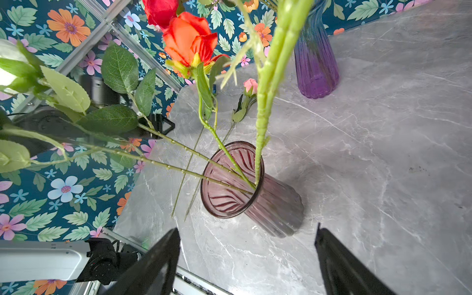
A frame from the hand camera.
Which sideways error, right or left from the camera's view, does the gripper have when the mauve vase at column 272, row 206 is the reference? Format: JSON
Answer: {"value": "left"}
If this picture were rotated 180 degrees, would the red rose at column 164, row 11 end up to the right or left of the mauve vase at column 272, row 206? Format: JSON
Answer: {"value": "right"}
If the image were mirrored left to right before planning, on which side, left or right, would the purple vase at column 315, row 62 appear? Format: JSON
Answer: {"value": "left"}
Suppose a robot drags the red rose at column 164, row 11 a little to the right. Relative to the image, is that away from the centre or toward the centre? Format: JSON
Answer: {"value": "toward the centre"}
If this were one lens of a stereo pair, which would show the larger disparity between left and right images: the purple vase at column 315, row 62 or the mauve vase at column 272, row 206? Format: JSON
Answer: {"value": "the mauve vase"}
